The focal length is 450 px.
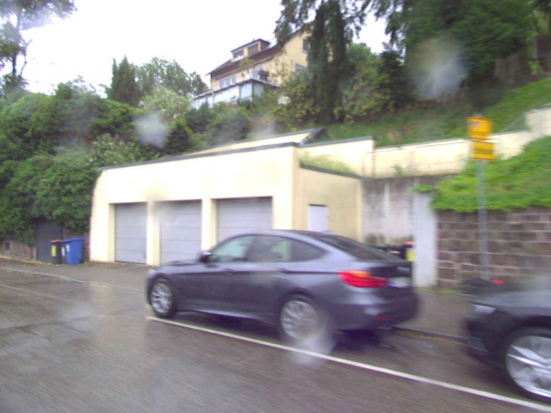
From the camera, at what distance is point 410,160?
15639 millimetres

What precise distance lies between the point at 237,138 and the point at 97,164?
761 centimetres

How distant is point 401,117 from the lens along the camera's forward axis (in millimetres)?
19003

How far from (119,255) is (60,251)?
10.9 ft

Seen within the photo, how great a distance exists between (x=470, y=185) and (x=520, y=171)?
43.2 inches

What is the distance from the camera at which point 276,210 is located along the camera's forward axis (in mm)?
12659

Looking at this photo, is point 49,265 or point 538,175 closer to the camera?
point 538,175

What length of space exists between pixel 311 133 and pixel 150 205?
6955 millimetres

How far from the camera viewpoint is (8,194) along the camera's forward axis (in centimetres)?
2201

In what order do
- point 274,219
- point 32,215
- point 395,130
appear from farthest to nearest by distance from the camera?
point 32,215 → point 395,130 → point 274,219

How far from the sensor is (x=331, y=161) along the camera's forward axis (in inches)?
583

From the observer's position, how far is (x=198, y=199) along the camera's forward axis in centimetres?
1517

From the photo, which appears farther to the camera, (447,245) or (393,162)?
(393,162)

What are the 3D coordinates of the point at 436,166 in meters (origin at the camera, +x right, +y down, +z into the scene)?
(5.35, -1.31, 15.08)

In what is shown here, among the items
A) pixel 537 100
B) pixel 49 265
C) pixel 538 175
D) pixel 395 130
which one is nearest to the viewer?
pixel 538 175

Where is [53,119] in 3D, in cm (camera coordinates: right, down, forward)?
(-981, -371, 1989)

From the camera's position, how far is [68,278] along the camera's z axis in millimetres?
13958

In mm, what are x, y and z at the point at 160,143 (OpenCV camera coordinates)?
(-5171, -2749, 20330)

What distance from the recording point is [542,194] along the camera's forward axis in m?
8.61

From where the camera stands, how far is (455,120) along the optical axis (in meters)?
16.5

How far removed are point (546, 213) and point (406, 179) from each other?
605 cm

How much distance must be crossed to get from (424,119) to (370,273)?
47.2ft
